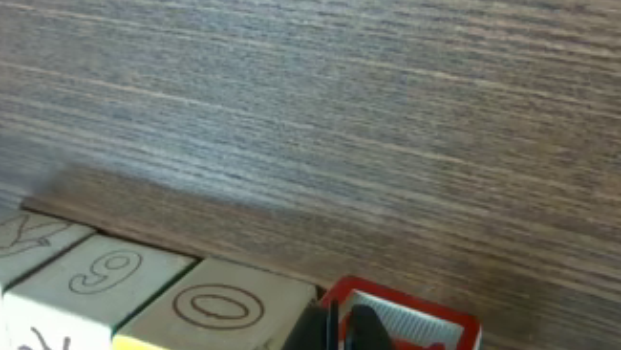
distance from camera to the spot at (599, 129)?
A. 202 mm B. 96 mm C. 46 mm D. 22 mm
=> B.
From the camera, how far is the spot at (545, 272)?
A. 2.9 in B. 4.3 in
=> B.
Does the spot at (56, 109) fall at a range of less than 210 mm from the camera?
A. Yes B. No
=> A.
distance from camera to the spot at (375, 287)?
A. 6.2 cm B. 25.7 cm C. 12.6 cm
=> C.
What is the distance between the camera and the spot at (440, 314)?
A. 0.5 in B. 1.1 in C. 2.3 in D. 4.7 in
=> D.
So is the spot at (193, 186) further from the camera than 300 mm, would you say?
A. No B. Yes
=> A.
